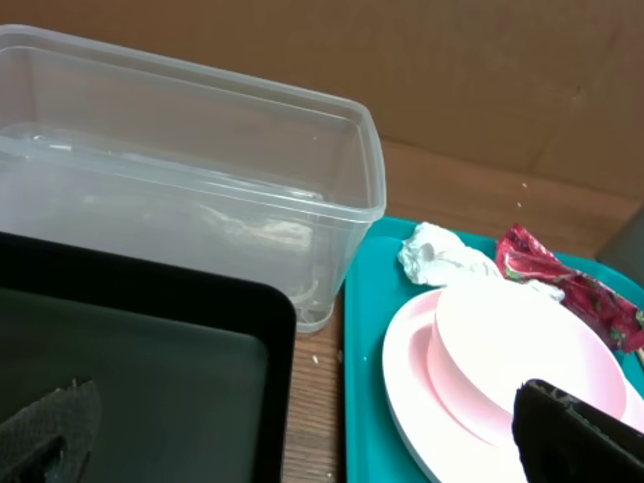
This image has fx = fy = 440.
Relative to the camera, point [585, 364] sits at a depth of 28.7 cm.
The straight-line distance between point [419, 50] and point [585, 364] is 40.7 cm.
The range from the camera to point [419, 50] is 53.9 cm.
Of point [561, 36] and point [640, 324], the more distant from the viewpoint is point [561, 36].
